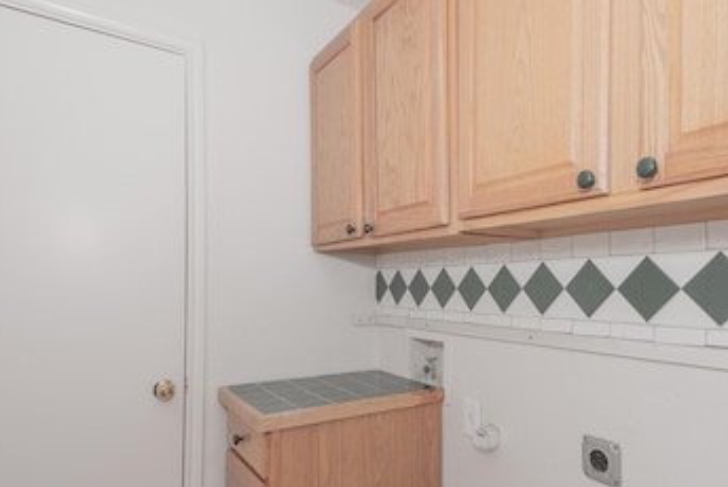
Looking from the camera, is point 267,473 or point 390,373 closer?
point 267,473

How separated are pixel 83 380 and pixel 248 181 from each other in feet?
2.77

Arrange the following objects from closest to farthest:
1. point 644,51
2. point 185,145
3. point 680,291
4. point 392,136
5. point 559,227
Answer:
point 644,51, point 680,291, point 559,227, point 392,136, point 185,145

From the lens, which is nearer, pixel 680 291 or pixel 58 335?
pixel 680 291

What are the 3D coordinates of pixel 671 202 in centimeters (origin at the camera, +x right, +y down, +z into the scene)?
(52, -7, 76)

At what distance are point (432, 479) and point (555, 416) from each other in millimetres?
548

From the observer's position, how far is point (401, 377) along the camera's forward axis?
182 centimetres

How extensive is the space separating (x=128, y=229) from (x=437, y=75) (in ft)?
3.53

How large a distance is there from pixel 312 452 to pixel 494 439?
0.54 m

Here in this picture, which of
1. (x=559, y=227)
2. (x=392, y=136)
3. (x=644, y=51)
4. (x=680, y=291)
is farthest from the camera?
(x=392, y=136)

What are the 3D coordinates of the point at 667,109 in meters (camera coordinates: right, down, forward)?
(0.50, -0.21, 0.76)

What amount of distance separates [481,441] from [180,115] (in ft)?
4.76

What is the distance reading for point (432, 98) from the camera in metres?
1.30

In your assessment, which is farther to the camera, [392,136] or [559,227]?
[392,136]

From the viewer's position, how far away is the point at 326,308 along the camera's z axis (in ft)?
6.46

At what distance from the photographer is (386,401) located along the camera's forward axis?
146 cm

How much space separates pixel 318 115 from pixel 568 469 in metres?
1.49

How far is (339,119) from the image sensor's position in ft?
5.81

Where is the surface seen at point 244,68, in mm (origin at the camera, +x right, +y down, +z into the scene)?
(-402, -601, 1927)

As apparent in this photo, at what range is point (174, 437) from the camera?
164 cm

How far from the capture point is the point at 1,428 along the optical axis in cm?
145

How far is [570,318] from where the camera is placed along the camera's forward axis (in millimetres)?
1198

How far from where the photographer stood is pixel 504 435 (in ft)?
4.33
